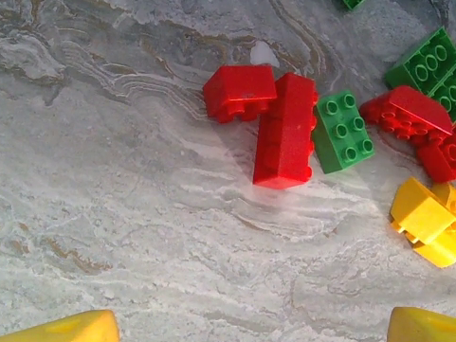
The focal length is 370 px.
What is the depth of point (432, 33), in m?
0.29
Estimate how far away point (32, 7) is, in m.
0.19
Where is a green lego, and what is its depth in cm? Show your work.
Location: (341, 141)
Edges: (324, 97), (351, 165)
Span in the image = √((351 − 324)² + (165 − 97)²) = 73 px
Physical span ≈ 4.7 cm
Distance = focal length × physical span / span in the image = 370 × 4.7 / 73 = 23.8 cm
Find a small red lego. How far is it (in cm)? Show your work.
Location: (240, 92)
Edges: (204, 95), (275, 90)
Span in the image = √((275 − 204)² + (95 − 90)²) = 71 px
Physical span ≈ 4.2 cm
Distance = focal length × physical span / span in the image = 370 × 4.2 / 71 = 21.9 cm
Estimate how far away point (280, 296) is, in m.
0.23
